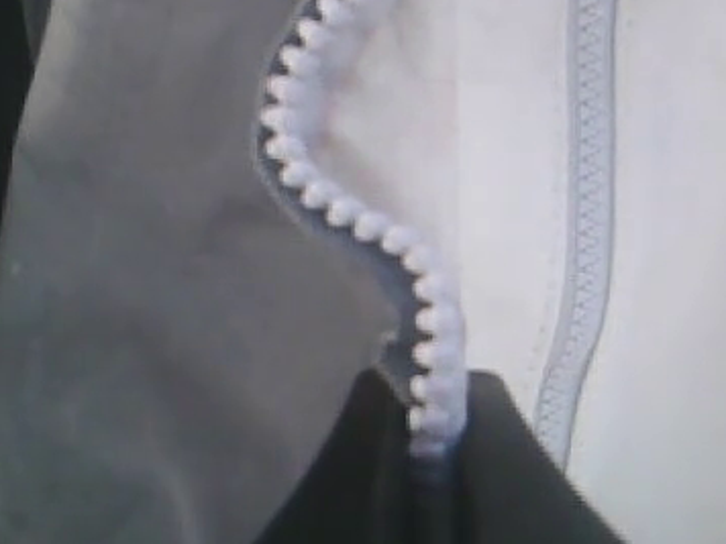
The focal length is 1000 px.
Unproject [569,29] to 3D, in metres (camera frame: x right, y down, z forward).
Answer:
(0.040, -0.047, 0.192)

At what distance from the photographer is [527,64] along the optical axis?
0.196 m

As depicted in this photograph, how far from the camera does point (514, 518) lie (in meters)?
0.085

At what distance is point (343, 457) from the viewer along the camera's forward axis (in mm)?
98

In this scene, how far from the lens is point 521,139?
0.662ft

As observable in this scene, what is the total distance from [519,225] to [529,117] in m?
0.022

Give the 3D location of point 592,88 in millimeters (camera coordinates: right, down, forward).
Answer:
(45, -36, 196)

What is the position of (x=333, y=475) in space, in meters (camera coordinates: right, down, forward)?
(-0.003, 0.019, 0.095)

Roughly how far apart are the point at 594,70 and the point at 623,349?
0.060 m

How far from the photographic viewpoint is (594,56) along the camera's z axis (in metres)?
0.193

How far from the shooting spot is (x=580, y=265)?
0.681ft

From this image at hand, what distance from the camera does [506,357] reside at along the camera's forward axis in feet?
0.700

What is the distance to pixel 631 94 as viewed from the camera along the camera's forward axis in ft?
0.646

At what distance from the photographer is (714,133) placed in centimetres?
20.1
